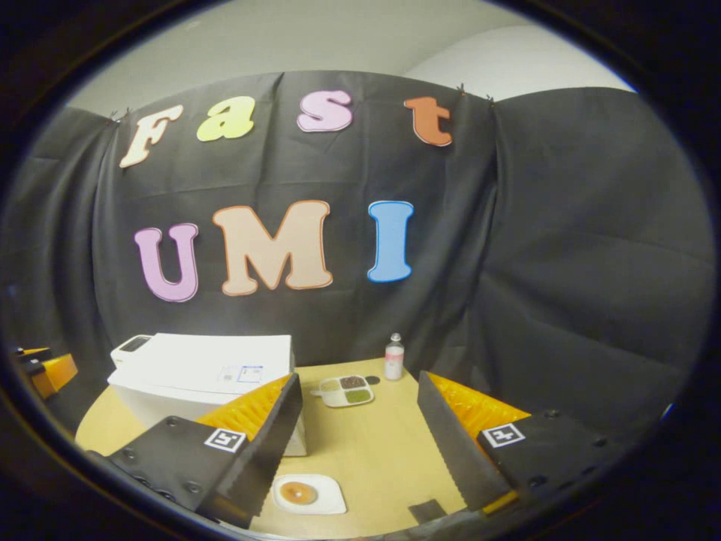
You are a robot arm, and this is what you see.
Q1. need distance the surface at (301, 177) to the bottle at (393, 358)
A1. 68.2 cm

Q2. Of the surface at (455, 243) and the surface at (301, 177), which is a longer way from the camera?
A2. The surface at (455, 243)

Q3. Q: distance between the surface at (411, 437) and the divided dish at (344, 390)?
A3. 27.8 cm

